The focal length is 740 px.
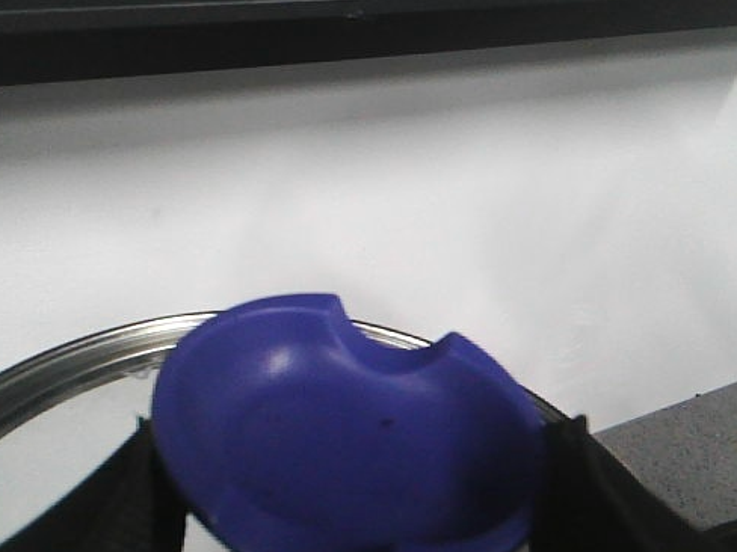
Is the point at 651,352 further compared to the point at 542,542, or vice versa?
the point at 651,352

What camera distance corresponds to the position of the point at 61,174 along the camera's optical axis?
0.984ft

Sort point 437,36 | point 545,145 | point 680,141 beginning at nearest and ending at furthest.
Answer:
point 437,36, point 545,145, point 680,141

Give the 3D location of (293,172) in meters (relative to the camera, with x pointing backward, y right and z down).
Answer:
(-0.349, -0.035, -0.049)

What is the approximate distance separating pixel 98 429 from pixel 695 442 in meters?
0.42

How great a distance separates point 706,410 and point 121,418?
44.0cm

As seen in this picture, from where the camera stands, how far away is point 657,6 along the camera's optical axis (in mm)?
324

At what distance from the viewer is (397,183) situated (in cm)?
37.9

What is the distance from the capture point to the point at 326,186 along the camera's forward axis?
36.0 centimetres

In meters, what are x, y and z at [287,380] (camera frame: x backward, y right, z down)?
(-0.128, -0.014, 0.018)

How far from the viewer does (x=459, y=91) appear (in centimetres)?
37.4

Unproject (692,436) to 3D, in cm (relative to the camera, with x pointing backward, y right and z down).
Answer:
(-55.6, 23.9, 11.8)

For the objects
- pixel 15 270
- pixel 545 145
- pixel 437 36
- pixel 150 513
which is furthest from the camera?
pixel 545 145

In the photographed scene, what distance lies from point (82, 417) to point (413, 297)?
180 millimetres

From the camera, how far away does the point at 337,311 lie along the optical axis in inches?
5.36

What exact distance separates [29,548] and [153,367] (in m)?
0.11

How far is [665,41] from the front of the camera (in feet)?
1.39

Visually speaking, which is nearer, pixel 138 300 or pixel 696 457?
pixel 138 300

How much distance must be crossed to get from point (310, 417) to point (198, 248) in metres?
0.23

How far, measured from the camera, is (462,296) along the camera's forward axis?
433 mm

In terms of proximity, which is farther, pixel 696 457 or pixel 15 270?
pixel 696 457

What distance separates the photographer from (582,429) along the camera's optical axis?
109 millimetres

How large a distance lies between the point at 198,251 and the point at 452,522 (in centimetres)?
25.3
